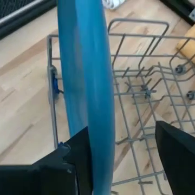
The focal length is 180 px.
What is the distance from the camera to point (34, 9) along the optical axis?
17.29 inches

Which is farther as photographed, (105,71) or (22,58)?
(22,58)

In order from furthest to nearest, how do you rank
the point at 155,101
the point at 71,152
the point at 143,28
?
the point at 143,28
the point at 155,101
the point at 71,152

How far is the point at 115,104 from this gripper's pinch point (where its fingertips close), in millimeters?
282

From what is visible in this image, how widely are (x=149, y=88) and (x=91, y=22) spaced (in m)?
0.38

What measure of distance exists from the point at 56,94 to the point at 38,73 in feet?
0.20

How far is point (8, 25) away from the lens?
40.4cm

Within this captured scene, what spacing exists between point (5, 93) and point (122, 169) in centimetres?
27.1

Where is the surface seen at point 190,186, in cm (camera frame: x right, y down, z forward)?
(3.7, 3.5, 6.5)

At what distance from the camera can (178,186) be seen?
2.97 inches

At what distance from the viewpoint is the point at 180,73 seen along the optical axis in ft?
1.55

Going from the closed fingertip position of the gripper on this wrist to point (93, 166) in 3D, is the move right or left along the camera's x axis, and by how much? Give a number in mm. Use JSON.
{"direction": "left", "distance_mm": 21}

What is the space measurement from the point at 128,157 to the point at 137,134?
2.16 inches

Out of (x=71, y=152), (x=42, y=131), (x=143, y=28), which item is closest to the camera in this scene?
(x=71, y=152)

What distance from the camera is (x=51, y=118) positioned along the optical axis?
35.0 cm

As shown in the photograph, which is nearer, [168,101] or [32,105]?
[32,105]

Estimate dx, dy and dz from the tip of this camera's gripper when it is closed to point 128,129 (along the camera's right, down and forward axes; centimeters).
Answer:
(4.8, 4.8, 26.3)

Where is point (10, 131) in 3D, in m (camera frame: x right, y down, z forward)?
(-0.155, 0.062, 0.326)

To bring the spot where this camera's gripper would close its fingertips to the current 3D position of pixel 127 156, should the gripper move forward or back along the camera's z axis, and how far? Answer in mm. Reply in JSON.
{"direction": "forward", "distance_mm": 242}

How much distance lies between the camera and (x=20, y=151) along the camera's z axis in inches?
12.39

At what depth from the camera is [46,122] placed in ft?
1.13

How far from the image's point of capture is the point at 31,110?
1.146 feet

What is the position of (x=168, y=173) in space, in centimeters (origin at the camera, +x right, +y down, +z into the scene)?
(3.6, 3.8, 8.5)

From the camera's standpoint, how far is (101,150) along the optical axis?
76mm

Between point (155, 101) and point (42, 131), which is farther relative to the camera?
point (155, 101)

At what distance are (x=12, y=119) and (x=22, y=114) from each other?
19 millimetres

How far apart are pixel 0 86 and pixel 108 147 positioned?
34.2cm
